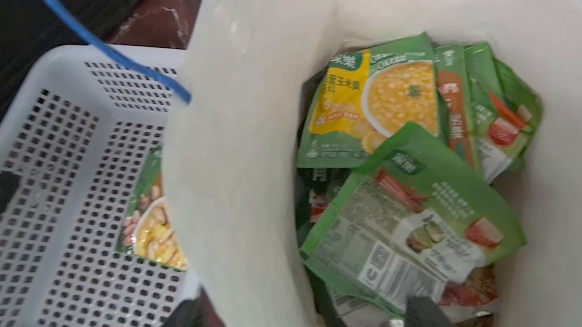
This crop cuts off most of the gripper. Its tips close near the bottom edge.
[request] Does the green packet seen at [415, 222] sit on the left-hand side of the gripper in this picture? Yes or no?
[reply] no
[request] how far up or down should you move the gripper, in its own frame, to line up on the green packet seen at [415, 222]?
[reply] down by 0.103 metres
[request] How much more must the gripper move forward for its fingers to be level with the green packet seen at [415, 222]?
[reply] 0.147 metres
